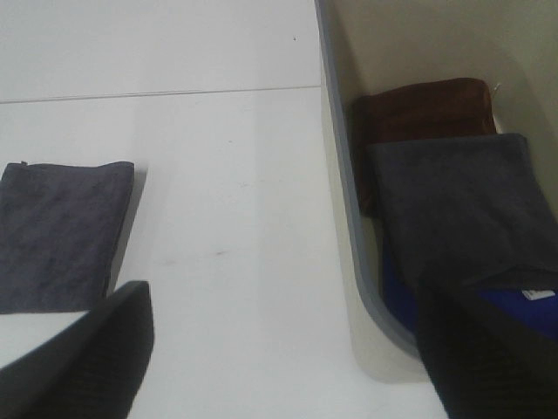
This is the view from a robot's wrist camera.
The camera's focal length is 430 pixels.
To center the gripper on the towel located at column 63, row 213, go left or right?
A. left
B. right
A. left
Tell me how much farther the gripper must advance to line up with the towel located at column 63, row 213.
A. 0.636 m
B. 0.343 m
B. 0.343 m
